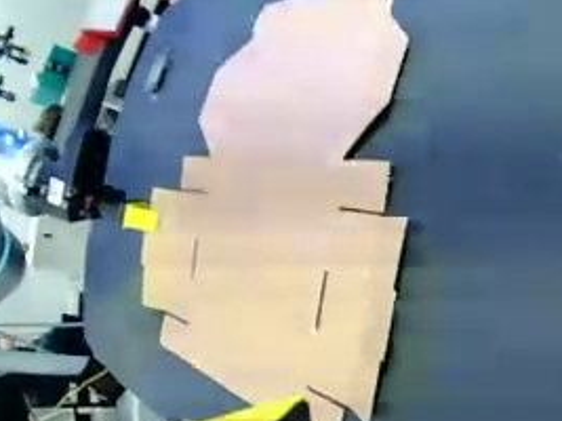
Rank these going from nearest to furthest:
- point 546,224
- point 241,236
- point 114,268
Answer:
1. point 546,224
2. point 241,236
3. point 114,268

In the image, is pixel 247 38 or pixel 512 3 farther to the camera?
pixel 247 38

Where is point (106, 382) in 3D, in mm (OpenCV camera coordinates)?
(-810, 677, 1702)

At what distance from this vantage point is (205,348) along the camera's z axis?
447mm

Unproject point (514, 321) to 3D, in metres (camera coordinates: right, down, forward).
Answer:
(0.130, 0.064, 0.220)

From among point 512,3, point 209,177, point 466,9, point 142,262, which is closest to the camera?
point 512,3

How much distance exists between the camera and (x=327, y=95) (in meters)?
0.385

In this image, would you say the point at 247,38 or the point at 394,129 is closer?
the point at 394,129

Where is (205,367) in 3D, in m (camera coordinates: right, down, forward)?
(-0.089, 0.157, 0.442)

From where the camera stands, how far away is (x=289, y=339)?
0.353 m

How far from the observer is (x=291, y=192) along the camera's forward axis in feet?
1.277

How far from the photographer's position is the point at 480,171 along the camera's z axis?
0.258 metres

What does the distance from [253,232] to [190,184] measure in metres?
0.157

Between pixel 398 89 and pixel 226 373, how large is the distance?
30.2 cm

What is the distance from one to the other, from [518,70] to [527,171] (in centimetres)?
7.5

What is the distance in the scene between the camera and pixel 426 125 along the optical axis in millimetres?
299

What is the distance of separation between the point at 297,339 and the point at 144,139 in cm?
50.7

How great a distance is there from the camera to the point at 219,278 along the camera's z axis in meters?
0.447

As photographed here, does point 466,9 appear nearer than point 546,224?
No

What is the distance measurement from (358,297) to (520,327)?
120 millimetres

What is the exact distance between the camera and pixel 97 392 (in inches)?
68.20

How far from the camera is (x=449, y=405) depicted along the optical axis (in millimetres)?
239

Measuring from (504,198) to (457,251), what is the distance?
0.045 meters
